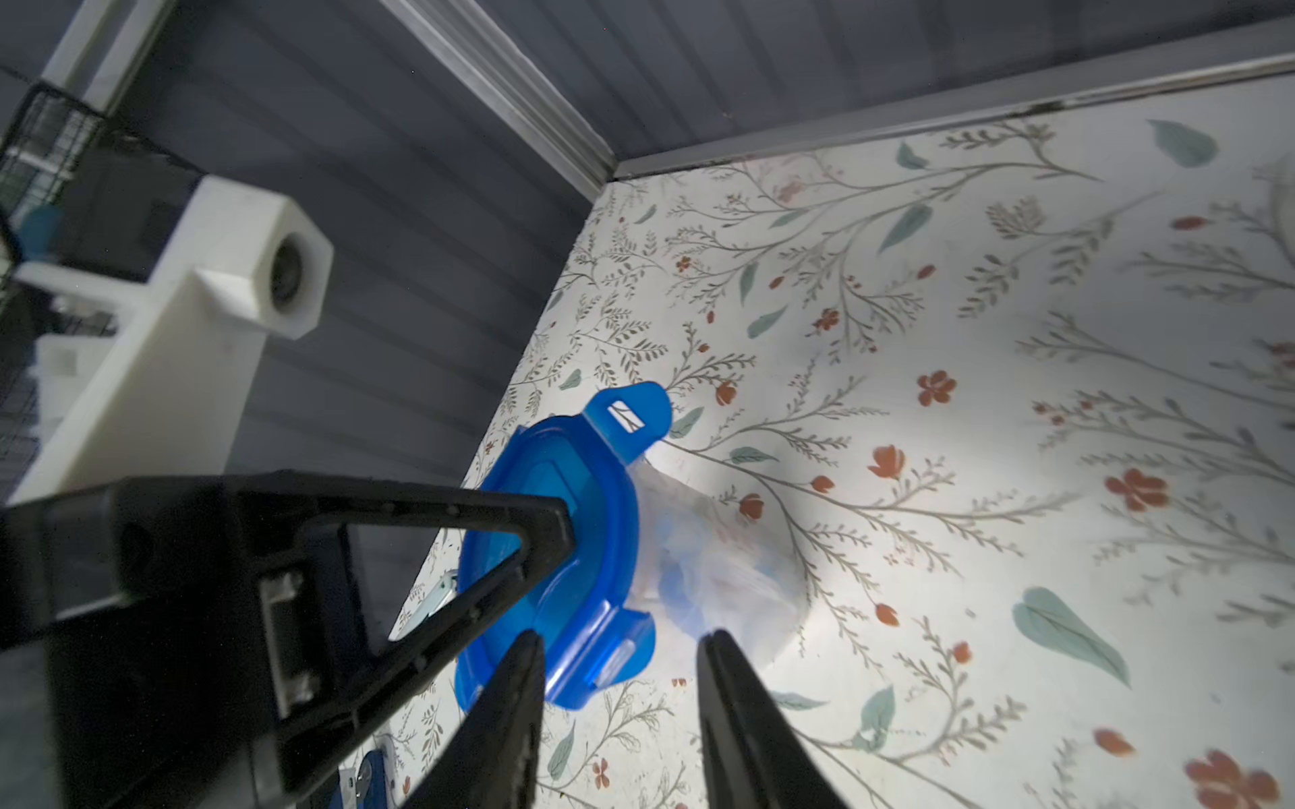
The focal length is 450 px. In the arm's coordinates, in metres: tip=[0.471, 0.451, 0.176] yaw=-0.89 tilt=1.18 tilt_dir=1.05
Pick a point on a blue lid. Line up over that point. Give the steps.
Blue lid: at (564, 459)
Where the gripper would land: (872, 688)
Error right in the image ≈ -0.036 m
Error up in the image ≈ 0.056 m
Image right, in the arm's axes = (cos(yaw), sin(yaw)) = (cos(-0.89), sin(-0.89)) = (0.629, -0.777)
Image up, in the arm's axes = (-sin(yaw), cos(yaw)) = (0.777, 0.629)
Move = error right * image right + error up * image up = -0.036 * (0.629, -0.777) + 0.056 * (0.777, 0.629) = (0.021, 0.063) m
Goal = tip + move = (0.471, 0.451) + (0.021, 0.063) = (0.492, 0.514) m
Distance to move = sqrt(0.021^2 + 0.063^2) = 0.066 m
Lined up before moving (within 0.02 m)? 0.066 >= 0.02, so no
